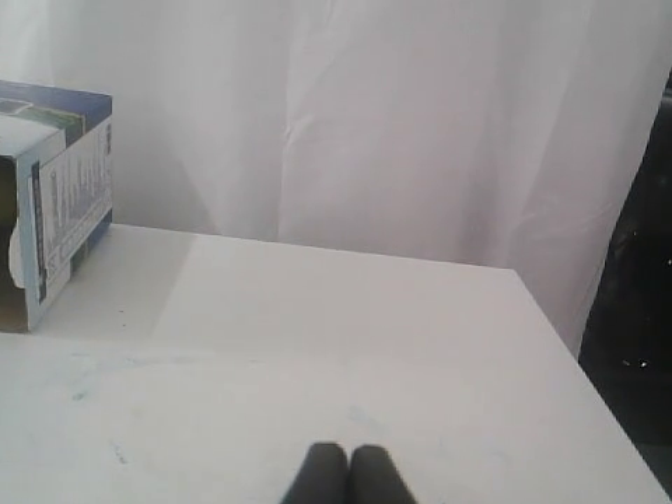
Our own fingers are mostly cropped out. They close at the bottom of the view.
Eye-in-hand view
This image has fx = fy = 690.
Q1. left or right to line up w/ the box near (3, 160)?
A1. left

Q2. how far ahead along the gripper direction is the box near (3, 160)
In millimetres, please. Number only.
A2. 369

